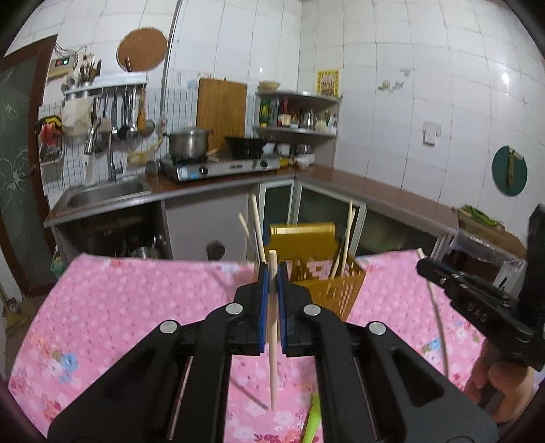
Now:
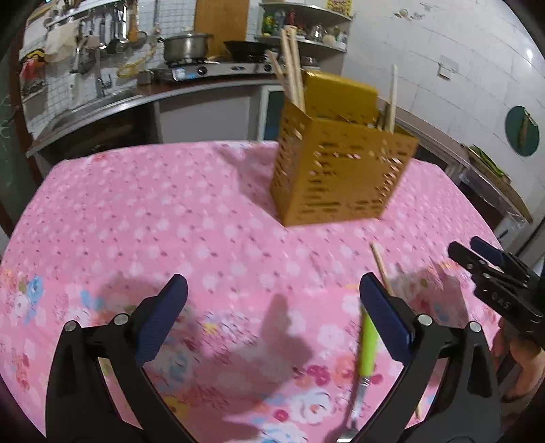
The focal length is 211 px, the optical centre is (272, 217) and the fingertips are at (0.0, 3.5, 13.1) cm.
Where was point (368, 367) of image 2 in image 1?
[309, 438]
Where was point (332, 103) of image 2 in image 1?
[294, 249]
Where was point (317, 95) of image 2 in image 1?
[280, 246]
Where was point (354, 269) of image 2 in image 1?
[309, 374]
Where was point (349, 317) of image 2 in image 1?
[300, 406]
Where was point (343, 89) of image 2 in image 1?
[303, 236]
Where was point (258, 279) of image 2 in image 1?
[235, 379]
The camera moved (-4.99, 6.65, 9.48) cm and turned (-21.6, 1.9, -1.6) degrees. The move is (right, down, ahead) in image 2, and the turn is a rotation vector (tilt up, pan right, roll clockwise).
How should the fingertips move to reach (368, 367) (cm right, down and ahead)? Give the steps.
In image 1: (309, 438)
Lens distortion: too large to triangulate
Depth ≈ 13.0 cm
Right of the camera ≈ 8.1 cm
Down from the camera ≈ 12.6 cm
Offset = (right, down, depth) − fingertips = (8.1, 12.6, 13.0) − (0.0, 3.5, 13.1) = (8.1, 9.1, -0.1) cm
Would closing now pinch that exact spot? no
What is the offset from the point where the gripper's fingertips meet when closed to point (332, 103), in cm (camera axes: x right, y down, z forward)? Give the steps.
In image 1: (294, 249)
Lens distortion: too large to triangulate
Depth ≈ 21.9 cm
Right of the camera ≈ 7.2 cm
Down from the camera ≈ -13.7 cm
Offset = (right, down, depth) − fingertips = (7.2, -13.7, 21.9) − (0.0, 3.5, 13.1) = (7.2, -17.2, 8.8) cm
Would closing now pinch that exact spot? no
